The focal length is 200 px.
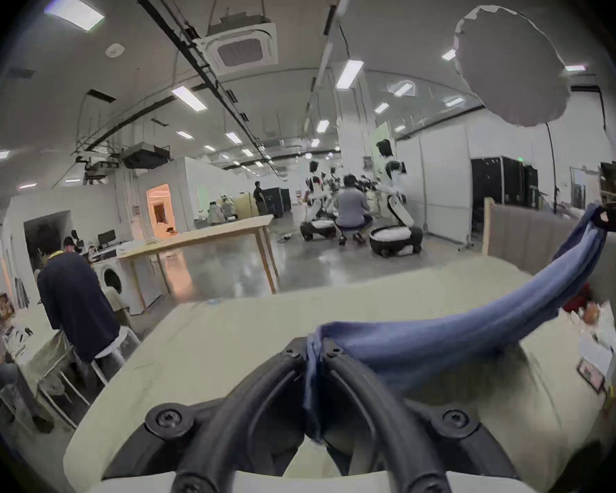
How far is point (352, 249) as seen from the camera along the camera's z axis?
301.5 cm

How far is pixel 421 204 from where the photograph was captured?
3.103m

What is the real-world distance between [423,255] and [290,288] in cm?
174.5

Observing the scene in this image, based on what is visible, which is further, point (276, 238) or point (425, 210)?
point (276, 238)

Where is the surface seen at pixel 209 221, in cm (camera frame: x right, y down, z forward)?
(-304.0, -78.6, 563.2)

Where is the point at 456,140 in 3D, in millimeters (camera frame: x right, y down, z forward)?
(2040, -1495, 1968)

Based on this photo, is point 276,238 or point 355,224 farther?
point 276,238

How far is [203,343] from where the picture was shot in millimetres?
640

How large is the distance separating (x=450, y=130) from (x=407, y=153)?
116.1 cm

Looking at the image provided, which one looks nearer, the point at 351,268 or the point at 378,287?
the point at 378,287

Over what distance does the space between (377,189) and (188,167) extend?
20.552ft

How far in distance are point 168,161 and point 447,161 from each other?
308.70 inches

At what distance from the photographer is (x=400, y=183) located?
7.249 ft

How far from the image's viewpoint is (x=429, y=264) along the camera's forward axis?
2014 mm

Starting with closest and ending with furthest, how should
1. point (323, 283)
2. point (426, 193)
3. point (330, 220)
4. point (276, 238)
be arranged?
point (323, 283)
point (426, 193)
point (330, 220)
point (276, 238)

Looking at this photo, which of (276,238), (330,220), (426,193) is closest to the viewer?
(426,193)

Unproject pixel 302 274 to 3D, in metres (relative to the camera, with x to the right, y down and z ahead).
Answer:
(-0.067, 0.341, 2.424)

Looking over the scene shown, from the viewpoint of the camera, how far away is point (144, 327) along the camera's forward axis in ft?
4.849

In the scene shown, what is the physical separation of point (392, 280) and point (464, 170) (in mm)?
2328

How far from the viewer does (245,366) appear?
526 millimetres

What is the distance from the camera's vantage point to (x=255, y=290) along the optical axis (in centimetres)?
218.6

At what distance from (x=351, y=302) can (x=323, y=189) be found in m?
3.018

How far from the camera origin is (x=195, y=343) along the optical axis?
25.36 inches
